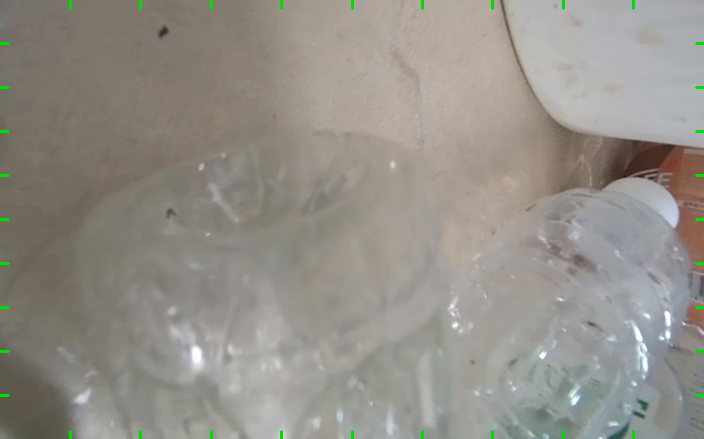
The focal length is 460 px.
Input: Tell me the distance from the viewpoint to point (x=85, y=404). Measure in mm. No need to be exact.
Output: ~93 mm
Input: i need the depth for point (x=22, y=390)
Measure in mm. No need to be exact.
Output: ~83 mm
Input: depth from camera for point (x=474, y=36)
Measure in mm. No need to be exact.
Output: ~171 mm
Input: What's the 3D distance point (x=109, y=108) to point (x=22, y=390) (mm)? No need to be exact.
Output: ~56 mm
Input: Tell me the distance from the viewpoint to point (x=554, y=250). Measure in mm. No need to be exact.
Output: ~174 mm
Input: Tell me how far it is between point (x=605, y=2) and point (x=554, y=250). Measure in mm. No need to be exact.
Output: ~76 mm
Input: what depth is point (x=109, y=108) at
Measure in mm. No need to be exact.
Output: ~85 mm
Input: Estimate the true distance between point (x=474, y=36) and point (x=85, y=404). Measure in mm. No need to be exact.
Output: ~161 mm
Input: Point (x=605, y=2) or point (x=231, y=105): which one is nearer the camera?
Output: point (x=231, y=105)
